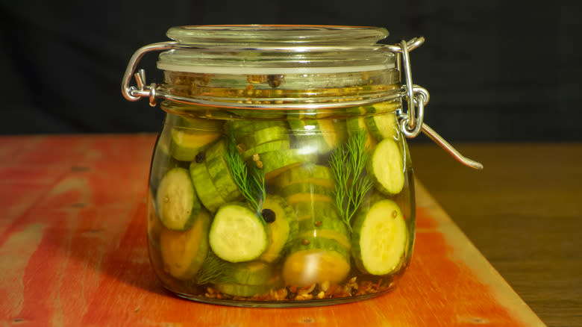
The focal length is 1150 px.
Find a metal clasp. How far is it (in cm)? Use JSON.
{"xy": [419, 104], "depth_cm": 50.3}
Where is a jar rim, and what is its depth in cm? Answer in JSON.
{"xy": [275, 35], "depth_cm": 46.3}
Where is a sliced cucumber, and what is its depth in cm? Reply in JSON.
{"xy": [379, 238], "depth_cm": 47.5}
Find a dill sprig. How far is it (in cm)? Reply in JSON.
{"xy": [351, 175], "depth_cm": 46.9}
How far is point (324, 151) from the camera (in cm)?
46.8
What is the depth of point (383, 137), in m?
0.487
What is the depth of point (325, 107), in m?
0.466
